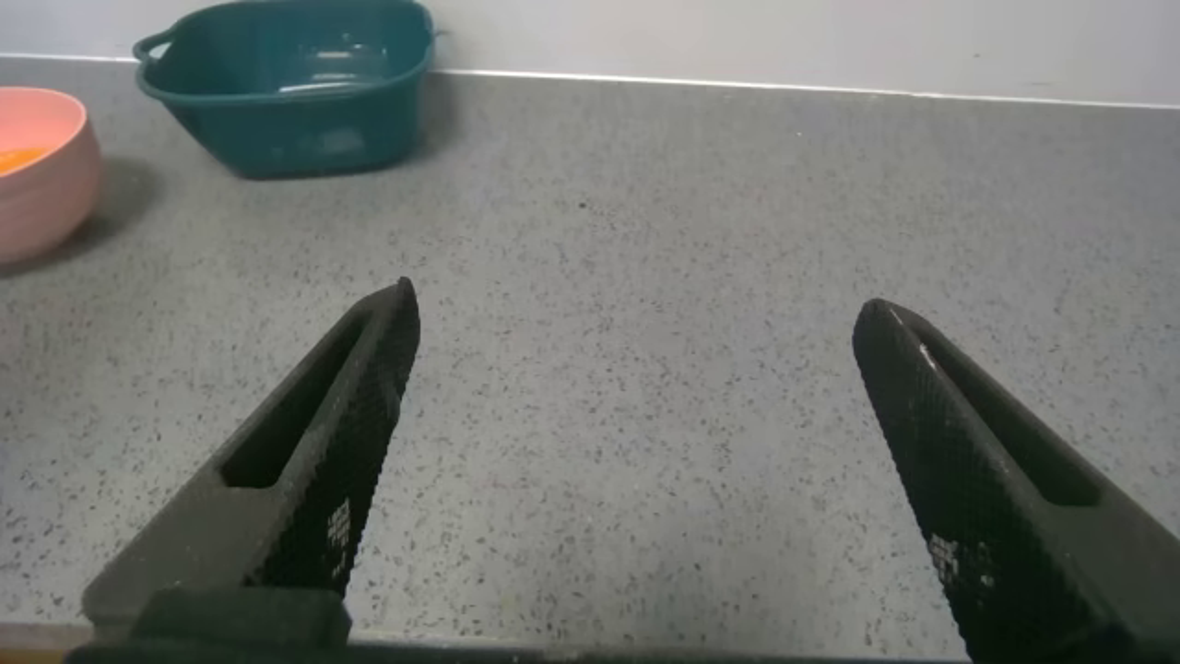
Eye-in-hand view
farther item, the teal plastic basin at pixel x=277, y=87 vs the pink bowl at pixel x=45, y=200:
the teal plastic basin
